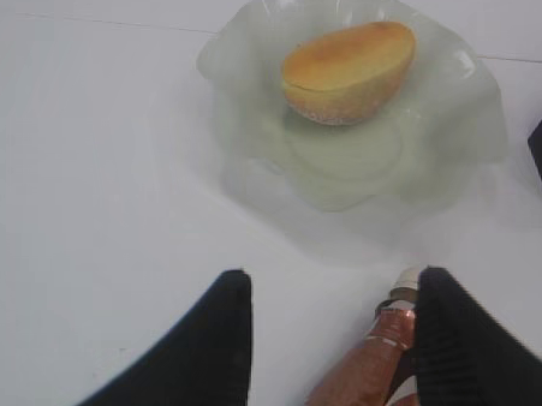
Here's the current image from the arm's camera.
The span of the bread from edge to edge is 6.6 cm.
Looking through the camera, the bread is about 40.5 cm away.
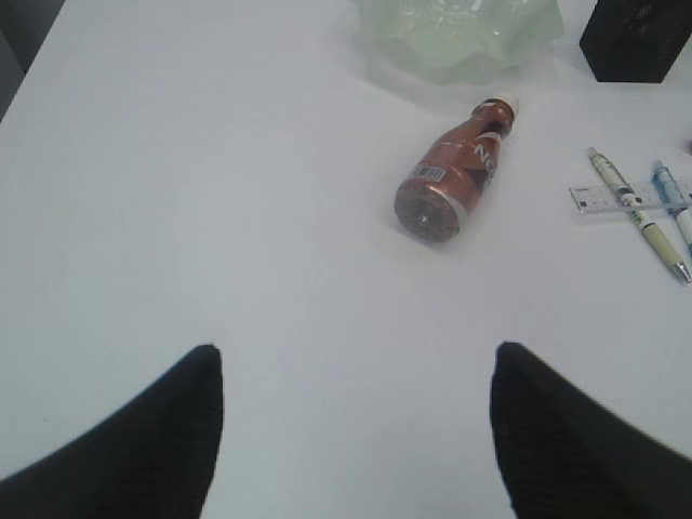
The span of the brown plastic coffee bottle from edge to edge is 5.2 cm.
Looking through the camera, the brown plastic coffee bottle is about 38.4 cm away.
